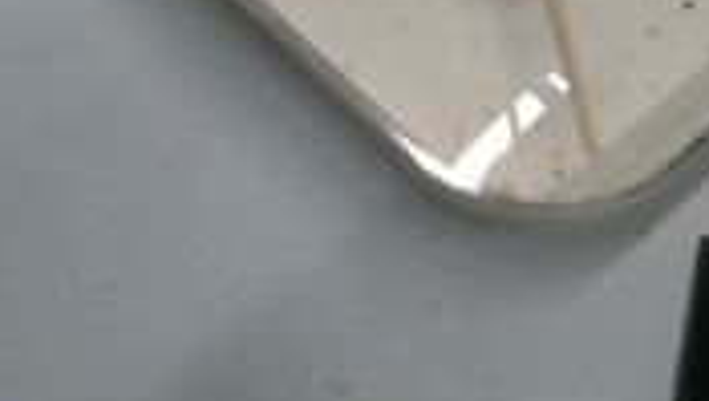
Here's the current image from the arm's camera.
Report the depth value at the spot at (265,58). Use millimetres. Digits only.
182
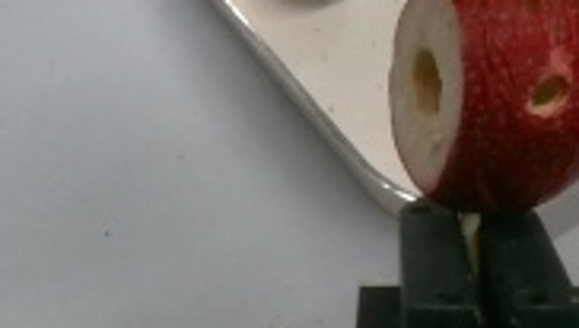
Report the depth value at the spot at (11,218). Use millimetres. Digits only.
165
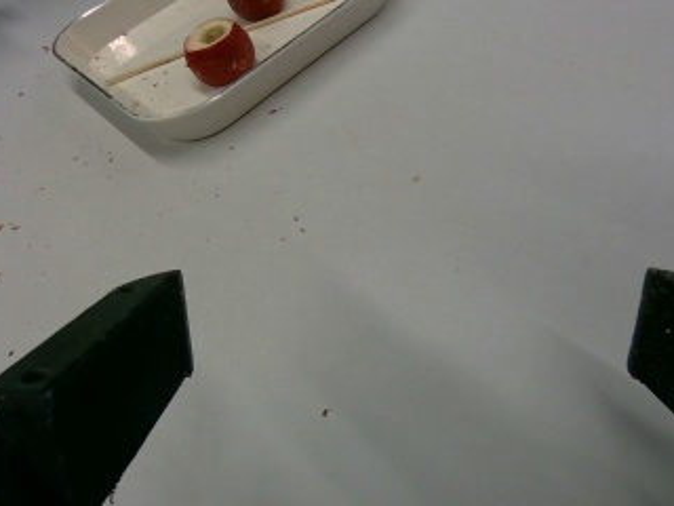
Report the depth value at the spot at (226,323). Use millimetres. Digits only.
145
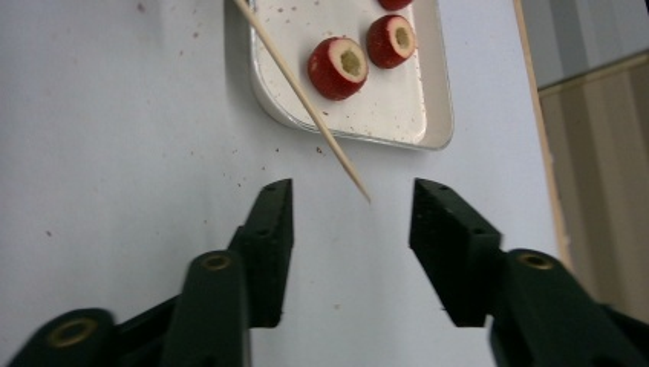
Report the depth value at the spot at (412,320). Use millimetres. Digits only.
197
